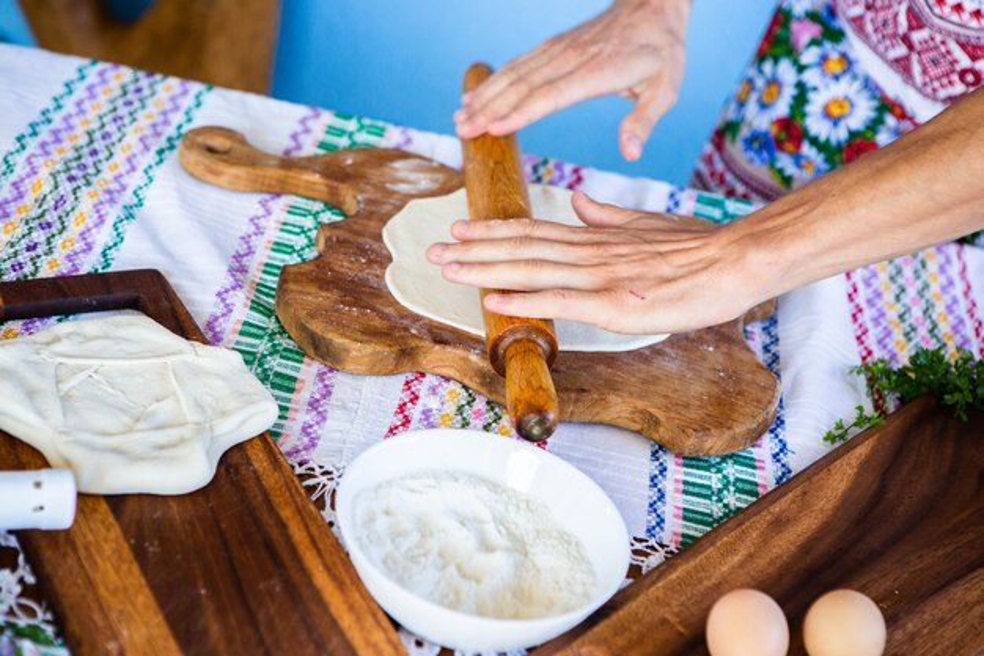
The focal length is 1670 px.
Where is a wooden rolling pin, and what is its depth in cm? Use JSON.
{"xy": [510, 332], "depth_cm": 90.9}
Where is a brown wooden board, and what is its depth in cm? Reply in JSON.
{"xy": [398, 340], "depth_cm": 94.8}
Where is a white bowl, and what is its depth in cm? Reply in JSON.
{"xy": [503, 471], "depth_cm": 85.6}
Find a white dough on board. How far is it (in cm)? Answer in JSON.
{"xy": [464, 298], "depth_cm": 99.4}
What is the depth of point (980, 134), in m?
0.864
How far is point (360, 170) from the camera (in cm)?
109.7
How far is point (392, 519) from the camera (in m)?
0.810
